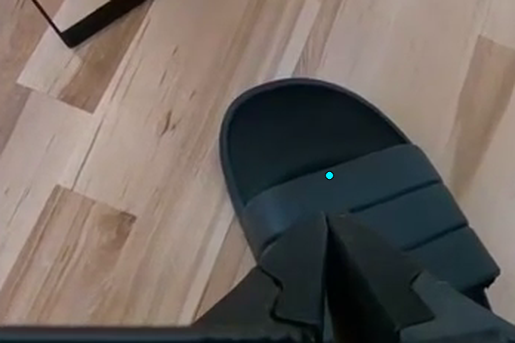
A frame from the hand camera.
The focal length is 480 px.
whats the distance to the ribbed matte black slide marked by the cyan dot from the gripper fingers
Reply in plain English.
The distance separating the ribbed matte black slide marked by the cyan dot from the fingertips is 10cm.
